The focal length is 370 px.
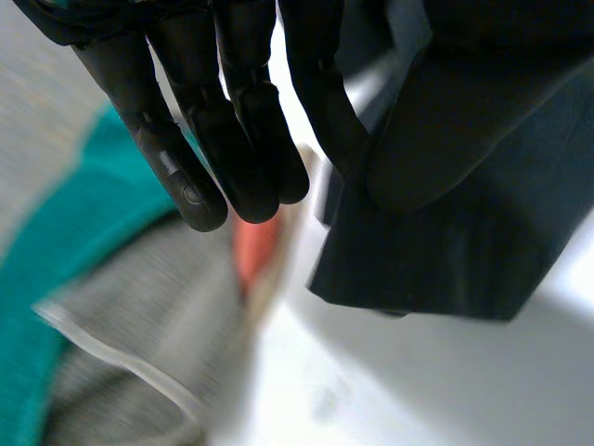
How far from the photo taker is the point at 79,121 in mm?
577

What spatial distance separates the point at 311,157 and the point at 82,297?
0.641 ft

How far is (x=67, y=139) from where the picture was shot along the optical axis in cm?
57.7

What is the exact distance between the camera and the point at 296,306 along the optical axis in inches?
9.88

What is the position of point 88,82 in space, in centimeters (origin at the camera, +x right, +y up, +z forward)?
(-33.0, 22.7, 56.9)

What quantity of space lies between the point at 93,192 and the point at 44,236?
50 mm

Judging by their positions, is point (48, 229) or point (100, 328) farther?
point (48, 229)

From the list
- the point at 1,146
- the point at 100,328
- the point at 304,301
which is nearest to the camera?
the point at 100,328

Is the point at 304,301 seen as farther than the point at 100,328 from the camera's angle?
Yes

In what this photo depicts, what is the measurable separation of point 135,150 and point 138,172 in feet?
0.201

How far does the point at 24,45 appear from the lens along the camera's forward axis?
1.689 ft

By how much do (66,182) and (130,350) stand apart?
0.620 ft

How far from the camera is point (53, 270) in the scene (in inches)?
10.44

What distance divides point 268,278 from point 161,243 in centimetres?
7.8

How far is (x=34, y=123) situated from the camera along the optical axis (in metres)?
0.549

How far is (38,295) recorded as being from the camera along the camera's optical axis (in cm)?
25.8

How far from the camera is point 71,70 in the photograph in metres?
0.551

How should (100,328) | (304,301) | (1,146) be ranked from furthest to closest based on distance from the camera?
(1,146) → (304,301) → (100,328)

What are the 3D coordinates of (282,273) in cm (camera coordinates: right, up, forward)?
(-1.1, -3.4, 26.3)

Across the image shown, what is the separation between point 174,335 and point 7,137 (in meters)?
0.518

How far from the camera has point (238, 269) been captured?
254 mm

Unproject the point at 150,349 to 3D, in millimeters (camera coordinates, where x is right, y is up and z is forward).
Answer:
(-86, -72, 212)

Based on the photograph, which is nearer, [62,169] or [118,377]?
[118,377]
